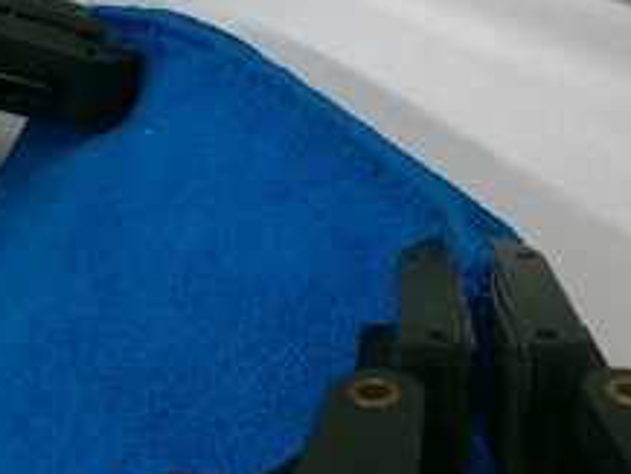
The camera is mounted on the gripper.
Question: Report the depth value at the blue cloth at [158, 295]. Reply in plain English.
Answer: The blue cloth at [158, 295] lies at roughly 13.1 centimetres from the camera.

Question: How much distance separates the camera from point [609, 45]? Reply in plain English.
Answer: The estimated depth of point [609, 45] from the camera is 12.9 centimetres.

Question: What's the z-distance of point [4, 300] from the camera? Reply in plain English.
Answer: By my estimate, point [4, 300] is 15.6 centimetres from the camera.

Question: Okay, how far behind point [219, 379] does point [431, 126] sit? Reply in plain English.
Answer: From the viewpoint, point [431, 126] is farther than point [219, 379] by approximately 3.1 centimetres.

Question: depth check: point [45, 391] vs point [24, 152], which is farther
Reply in plain English.
Answer: In terms of distance to the camera, between point [45, 391] and point [24, 152] the larger belongs to point [24, 152].

